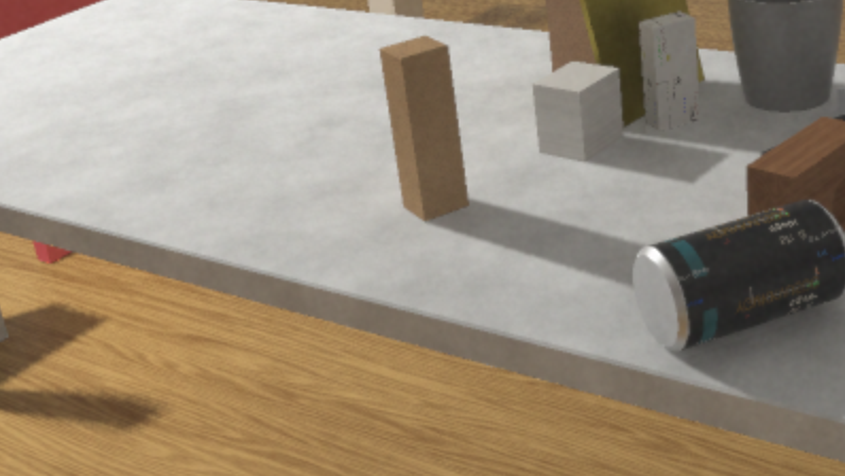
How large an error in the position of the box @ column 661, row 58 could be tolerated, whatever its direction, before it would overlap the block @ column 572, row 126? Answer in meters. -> 0.029 metres
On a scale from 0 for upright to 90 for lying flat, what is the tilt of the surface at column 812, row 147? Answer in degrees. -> 90°
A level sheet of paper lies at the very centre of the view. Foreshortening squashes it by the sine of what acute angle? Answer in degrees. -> 27°
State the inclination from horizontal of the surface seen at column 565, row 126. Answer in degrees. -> 90°
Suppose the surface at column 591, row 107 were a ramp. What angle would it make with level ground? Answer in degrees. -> 90°
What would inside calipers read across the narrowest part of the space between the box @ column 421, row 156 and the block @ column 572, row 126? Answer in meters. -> 0.097 metres
